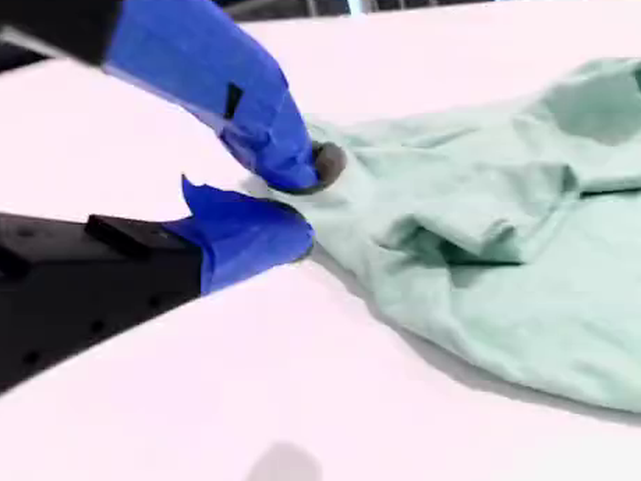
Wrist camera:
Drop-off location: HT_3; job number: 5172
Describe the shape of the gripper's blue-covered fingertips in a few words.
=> Rounded, blunt tips
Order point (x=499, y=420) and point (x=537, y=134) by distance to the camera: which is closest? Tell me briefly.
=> Of point (x=499, y=420) and point (x=537, y=134), the shallower in depth is point (x=499, y=420).
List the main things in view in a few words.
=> Gripper with blue-wrapped fingers, pale green cloth, white surface
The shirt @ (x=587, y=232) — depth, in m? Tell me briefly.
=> The z-distance from the camera to the shirt @ (x=587, y=232) is 0.165 metres.
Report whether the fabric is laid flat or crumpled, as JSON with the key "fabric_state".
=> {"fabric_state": "crumpled"}
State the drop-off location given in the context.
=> The drop-off location is HT_3.
